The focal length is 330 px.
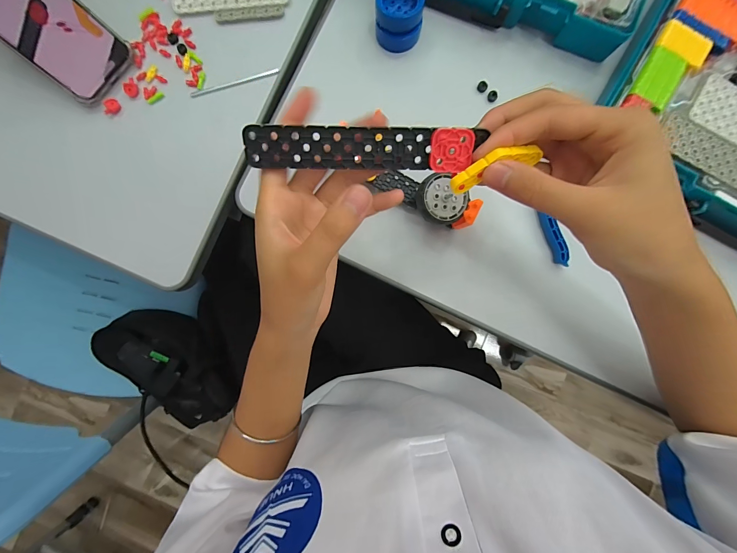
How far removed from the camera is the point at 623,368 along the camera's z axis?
13.10 inches

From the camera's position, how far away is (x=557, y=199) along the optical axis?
180mm

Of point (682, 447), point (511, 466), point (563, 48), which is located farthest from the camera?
point (563, 48)

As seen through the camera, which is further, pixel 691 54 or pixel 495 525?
pixel 691 54

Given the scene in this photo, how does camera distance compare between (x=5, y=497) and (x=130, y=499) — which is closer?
(x=5, y=497)

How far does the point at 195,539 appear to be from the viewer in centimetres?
24.3

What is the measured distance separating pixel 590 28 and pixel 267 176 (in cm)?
35.6

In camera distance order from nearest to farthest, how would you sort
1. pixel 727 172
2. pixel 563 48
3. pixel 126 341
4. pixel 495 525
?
pixel 495 525 → pixel 727 172 → pixel 563 48 → pixel 126 341

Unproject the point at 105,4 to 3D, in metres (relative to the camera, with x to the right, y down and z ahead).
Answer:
(-0.277, -0.287, 0.344)

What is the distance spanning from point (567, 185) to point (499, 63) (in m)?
0.25

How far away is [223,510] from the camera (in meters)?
0.27

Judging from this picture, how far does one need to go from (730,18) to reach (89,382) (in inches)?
43.27

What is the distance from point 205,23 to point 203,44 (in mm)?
24

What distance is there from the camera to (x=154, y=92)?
1.176 feet

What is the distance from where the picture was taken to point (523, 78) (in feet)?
1.14

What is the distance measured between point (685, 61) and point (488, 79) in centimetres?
17.9

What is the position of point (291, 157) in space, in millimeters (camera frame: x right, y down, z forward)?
(-49, -75, 206)

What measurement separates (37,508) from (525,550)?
52.4 cm

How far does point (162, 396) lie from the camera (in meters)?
0.58

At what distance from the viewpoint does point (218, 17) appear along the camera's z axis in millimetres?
359

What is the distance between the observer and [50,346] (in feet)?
2.16

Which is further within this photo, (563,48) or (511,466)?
(563,48)

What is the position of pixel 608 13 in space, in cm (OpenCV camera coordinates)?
(23.5, -25.7, 31.9)
